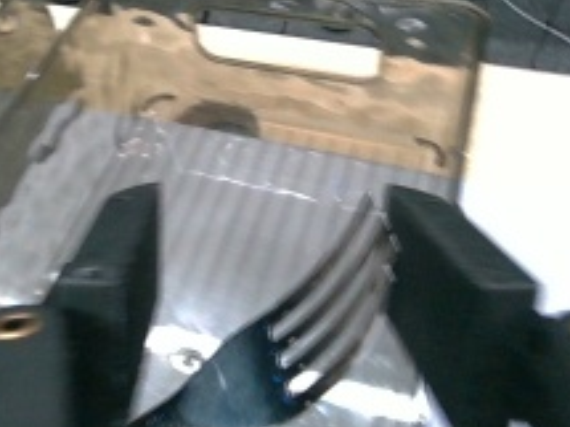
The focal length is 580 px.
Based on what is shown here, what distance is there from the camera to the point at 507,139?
275 mm

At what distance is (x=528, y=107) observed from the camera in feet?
0.940

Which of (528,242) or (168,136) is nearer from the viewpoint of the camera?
(528,242)

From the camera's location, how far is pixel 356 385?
21.3 cm

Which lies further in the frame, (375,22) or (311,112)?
(311,112)

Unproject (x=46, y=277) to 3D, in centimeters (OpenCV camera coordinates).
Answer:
(-10.1, 2.7, 23.4)

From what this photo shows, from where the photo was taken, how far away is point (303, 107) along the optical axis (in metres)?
0.269

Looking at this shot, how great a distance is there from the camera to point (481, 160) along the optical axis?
0.269 metres

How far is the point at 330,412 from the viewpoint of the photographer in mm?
208

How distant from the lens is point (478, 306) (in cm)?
7.4

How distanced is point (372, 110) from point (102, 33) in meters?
0.126

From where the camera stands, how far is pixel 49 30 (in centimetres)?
26.0

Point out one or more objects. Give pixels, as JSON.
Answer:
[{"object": "fork", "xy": [277, 367]}]

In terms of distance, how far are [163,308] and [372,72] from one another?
0.132m

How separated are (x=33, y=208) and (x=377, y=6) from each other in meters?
0.164

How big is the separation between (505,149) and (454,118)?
1.40 inches

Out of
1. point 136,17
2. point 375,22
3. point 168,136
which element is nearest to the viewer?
point 375,22

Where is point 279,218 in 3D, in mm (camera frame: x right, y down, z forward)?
(-3, 2, 252)
